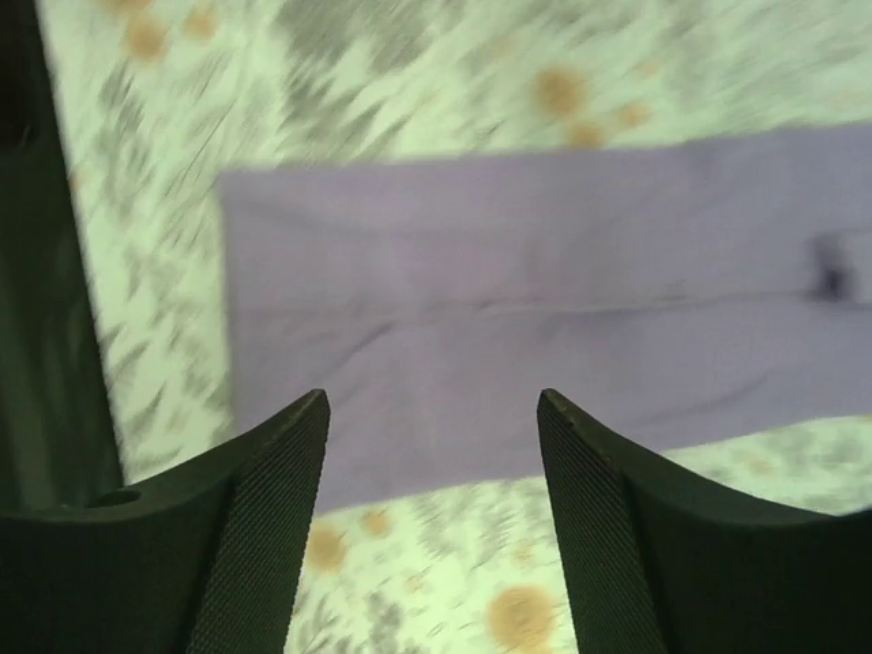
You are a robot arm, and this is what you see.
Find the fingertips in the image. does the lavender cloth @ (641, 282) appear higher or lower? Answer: higher
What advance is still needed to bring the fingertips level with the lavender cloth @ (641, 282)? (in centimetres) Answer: 18.9
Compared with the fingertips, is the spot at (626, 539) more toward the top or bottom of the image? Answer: bottom
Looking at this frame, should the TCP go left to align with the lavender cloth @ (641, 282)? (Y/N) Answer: N
